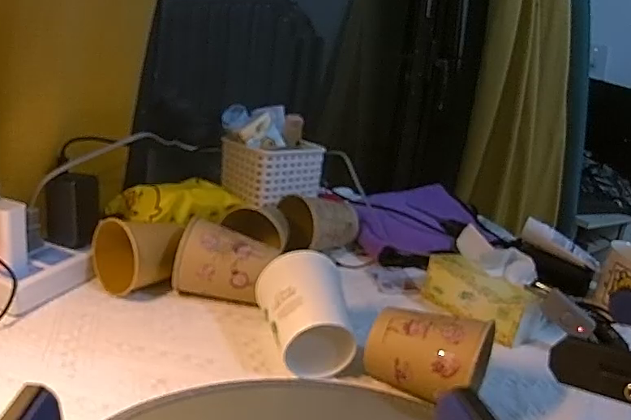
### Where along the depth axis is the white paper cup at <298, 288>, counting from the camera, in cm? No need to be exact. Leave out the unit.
37

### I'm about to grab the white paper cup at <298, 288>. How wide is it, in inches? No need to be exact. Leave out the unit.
2

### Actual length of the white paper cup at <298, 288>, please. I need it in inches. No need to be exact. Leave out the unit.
4

